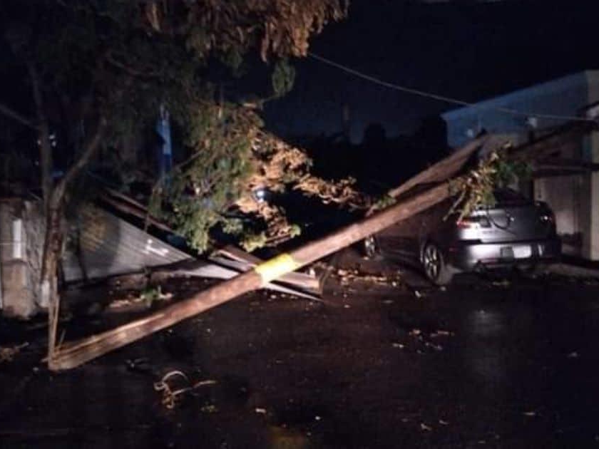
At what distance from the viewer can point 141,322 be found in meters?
8.66

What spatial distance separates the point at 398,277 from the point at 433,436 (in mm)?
9003

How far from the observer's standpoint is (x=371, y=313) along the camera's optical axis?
11404mm

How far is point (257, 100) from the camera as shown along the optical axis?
879cm

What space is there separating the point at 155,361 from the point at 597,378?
14.4 feet

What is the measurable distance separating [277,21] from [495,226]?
6.62 metres

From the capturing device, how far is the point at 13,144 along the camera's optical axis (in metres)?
11.7

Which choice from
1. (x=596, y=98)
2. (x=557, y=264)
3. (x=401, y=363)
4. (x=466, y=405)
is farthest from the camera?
(x=596, y=98)

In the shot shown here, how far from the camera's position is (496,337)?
9.64 metres

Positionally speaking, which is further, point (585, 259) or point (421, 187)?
point (585, 259)

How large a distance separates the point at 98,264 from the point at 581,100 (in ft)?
38.3

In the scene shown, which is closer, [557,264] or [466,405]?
[466,405]

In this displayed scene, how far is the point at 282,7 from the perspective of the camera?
25.2ft

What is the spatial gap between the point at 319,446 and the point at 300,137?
15271 mm

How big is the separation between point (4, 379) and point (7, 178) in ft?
14.4

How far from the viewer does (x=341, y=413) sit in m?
6.76

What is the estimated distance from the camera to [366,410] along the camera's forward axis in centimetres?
681

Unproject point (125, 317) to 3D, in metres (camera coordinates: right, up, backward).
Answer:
(-2.29, -1.22, -10.86)

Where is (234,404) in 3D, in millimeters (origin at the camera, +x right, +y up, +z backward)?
(-557, -1537, -7068)

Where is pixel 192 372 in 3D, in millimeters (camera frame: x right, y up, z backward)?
(-1058, -1468, -8213)

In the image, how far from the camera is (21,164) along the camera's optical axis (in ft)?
38.8

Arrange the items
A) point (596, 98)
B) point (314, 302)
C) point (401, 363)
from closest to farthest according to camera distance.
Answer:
1. point (401, 363)
2. point (314, 302)
3. point (596, 98)

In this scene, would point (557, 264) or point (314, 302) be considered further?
point (557, 264)
